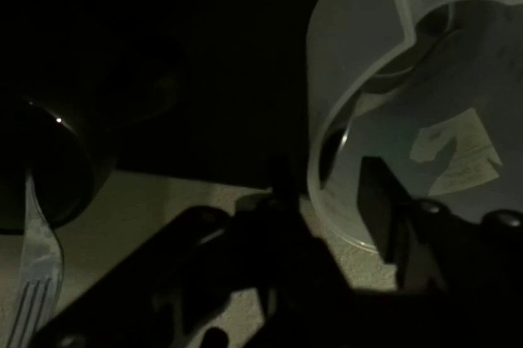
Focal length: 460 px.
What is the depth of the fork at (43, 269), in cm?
20.4
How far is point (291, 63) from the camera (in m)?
0.287
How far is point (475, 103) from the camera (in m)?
0.262
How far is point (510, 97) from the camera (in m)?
0.243
